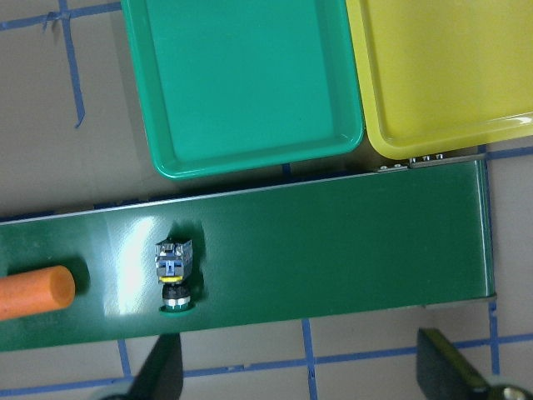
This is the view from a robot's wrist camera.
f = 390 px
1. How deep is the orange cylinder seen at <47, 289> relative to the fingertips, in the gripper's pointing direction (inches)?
Roughly 9.5 inches.
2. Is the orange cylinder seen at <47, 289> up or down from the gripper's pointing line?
Go down.
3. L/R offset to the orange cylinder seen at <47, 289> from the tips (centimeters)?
Approximately 24.6 centimeters to the left.
